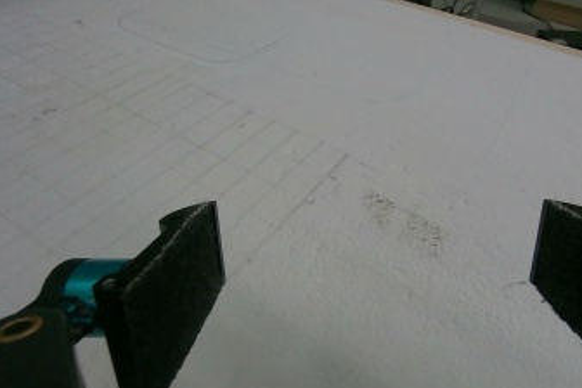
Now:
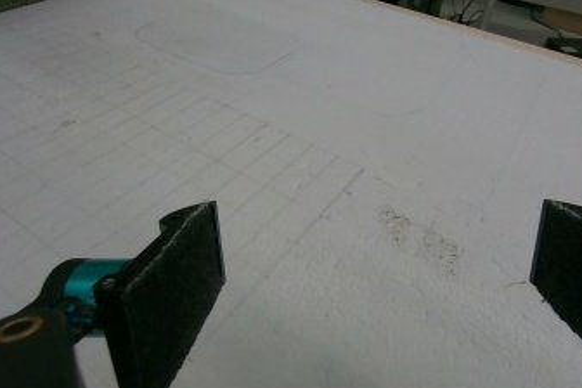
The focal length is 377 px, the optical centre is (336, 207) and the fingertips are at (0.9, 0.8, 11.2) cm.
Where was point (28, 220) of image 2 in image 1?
[6, 208]
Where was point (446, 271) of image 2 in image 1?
[429, 253]
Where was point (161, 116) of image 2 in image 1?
[144, 103]
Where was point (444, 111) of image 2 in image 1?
[429, 97]
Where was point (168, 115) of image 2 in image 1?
[151, 102]
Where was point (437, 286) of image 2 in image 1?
[420, 268]
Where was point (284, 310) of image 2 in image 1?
[267, 293]
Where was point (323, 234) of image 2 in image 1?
[306, 218]
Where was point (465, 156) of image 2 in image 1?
[449, 141]
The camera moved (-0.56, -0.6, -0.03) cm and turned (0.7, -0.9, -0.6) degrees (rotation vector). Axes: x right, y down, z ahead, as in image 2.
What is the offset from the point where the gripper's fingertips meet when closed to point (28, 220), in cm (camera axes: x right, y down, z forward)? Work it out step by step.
In image 1: (6, 208)
Lens distortion: small
Without the rotation = (6, 208) rotated by (-0.7, 0.9, 0.6) degrees = (16, 209)
Parallax in x = 16 - 28 = -12 px
Pixels from centre = 16 - 336 = -320 px
Depth = (focal length × move right - pixels from centre × move ahead) / parallax = (377 × (-0.56) - (-320) × (-0.03)) / (-12) = (-211.12 - 9.6) / (-12) = -220.72 / (-12) = 18.4 cm
Right of the camera ≈ -15.2 cm
Down from the camera ≈ 0.7 cm
Offset = (right, down, depth) - fingertips = (-15.2, 0.7, 18.4) - (0.9, 0.8, 11.2) = (-16.1, -0.1, 7.2) cm
Would the fingertips close on that exact spot? no
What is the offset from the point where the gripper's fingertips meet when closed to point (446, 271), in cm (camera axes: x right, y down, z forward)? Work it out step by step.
In image 1: (429, 253)
Lens distortion: small
Without the rotation = (429, 253) rotated by (-0.7, 0.9, 0.6) degrees = (435, 259)
Parallax in y = 259 - 271 = -12 px
Pixels from centre = 259 - 207 = 52 px
Depth = (focal length × move down - pixels from centre × move ahead) / parallax = (377 × (-0.6) - 52 × (-0.03)) / (-12) = (-226.2 - (-1.56)) / (-12) = -224.64 / (-12) = 18.7 cm
Right of the camera = (x - centre x) × depth / focal length = (446 - 336) × 18.7 / 377 = 5.5 cm
Down from the camera = (y - centre y) × depth / focal length = (271 - 207) × 18.7 / 377 = 3.2 cm
Offset = (right, down, depth) - fingertips = (5.5, 3.2, 18.7) - (0.9, 0.8, 11.2) = (4.6, 2.4, 7.5) cm
Would the fingertips close on that exact spot? no
